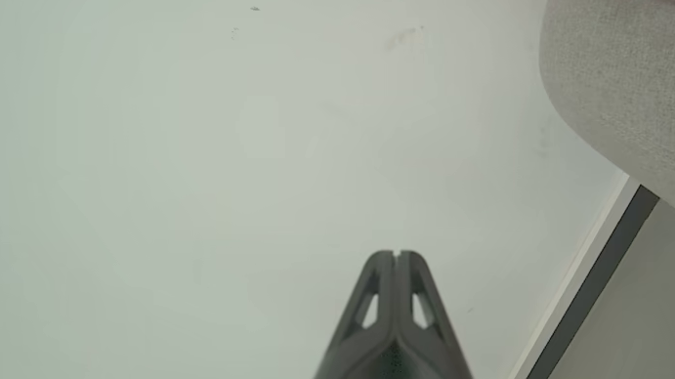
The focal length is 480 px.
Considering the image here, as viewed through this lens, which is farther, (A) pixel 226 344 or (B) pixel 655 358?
(A) pixel 226 344

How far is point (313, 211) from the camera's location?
66.1cm

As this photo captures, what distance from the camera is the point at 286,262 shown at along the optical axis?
2.273 feet

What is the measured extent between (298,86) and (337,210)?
171 mm

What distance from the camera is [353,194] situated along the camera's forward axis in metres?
0.650

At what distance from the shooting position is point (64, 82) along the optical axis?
60.5 centimetres

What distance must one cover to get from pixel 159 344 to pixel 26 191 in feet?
0.931

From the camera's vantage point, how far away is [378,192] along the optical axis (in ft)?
2.125

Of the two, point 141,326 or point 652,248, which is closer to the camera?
point 652,248

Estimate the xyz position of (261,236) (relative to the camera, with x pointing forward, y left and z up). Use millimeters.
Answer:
(679, 107, -67)

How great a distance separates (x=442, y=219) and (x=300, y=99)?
0.251 meters

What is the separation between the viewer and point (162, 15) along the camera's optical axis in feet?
1.881

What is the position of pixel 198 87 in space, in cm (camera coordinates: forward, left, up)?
(60.3, 16.4, 12.0)

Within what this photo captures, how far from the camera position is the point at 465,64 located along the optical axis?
579 millimetres

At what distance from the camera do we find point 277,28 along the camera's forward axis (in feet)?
1.879

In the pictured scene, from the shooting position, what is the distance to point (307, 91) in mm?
599

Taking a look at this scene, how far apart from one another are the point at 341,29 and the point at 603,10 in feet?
1.060

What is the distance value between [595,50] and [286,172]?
41.4cm

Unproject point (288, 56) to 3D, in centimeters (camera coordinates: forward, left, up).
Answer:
(58.4, 5.7, 15.4)

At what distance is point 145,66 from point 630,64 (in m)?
0.517
